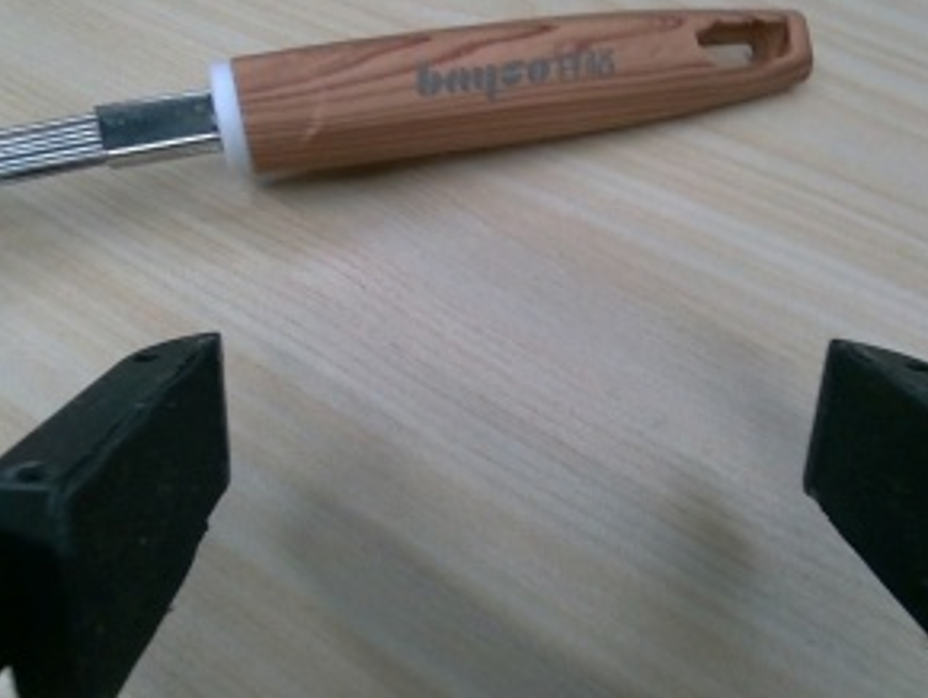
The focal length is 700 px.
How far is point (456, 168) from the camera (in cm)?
14.0
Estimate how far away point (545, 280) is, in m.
0.128
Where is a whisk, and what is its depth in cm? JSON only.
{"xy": [427, 94], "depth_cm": 12.7}
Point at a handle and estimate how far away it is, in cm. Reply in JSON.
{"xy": [366, 100], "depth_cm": 12.4}
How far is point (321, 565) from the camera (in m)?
0.105
